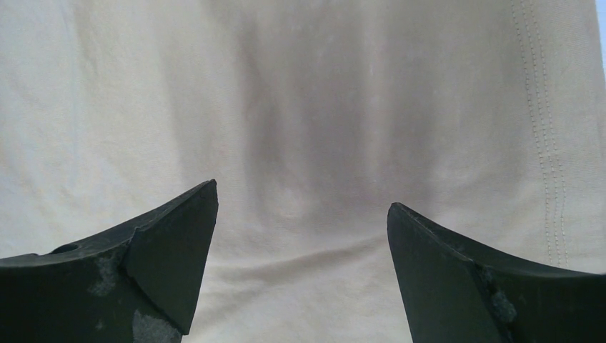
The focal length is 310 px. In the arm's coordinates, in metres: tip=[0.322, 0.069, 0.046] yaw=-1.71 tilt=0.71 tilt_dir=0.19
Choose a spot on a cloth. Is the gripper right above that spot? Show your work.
Cloth: at (348, 106)
Spot straight below the gripper: (315, 189)
Error right in the image ≈ 0.018 m
Error up in the image ≈ 0.047 m
Image right, in the arm's axes = (cos(yaw), sin(yaw)) = (cos(-1.71), sin(-1.71)) = (-0.139, -0.990)
Image up, in the arm's axes = (-sin(yaw), cos(yaw)) = (0.990, -0.139)
Move = error right × image right + error up × image up = 0.018 × (-0.139, -0.990) + 0.047 × (0.990, -0.139) = (0.044, -0.024) m
New position = tip + move = (0.322, 0.069) + (0.044, -0.024) = (0.366, 0.045) m
Distance to move = √(0.044² + (-0.024)²) = 0.050 m
Lined up (within 0.02 m)? 0.050 ≥ 0.02, so no
